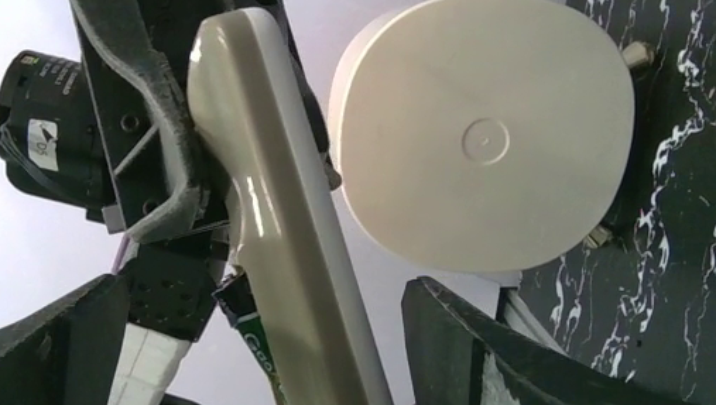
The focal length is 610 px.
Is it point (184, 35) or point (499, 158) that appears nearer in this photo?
point (184, 35)

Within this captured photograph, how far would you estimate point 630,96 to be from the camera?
50.4 centimetres

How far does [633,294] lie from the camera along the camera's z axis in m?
0.52

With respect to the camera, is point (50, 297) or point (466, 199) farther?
point (50, 297)

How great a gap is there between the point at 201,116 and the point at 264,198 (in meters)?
0.03

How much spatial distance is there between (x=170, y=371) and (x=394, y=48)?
0.941 feet

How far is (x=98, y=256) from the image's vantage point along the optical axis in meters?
0.76

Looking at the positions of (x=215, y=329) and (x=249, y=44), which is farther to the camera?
(x=215, y=329)

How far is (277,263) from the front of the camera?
127 mm

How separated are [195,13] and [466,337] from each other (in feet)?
0.54

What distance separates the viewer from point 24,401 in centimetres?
8.8

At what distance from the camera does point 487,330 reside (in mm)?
106

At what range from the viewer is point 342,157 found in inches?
19.48

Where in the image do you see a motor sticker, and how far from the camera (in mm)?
(43, 143), 268 mm

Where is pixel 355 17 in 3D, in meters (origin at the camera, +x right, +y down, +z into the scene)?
(-0.005, -0.216, 0.722)

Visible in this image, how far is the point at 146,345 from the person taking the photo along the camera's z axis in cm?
35.3

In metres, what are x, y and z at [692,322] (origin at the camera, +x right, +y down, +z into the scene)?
(0.226, 0.082, 0.439)

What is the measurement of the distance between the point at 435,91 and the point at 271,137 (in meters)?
0.38
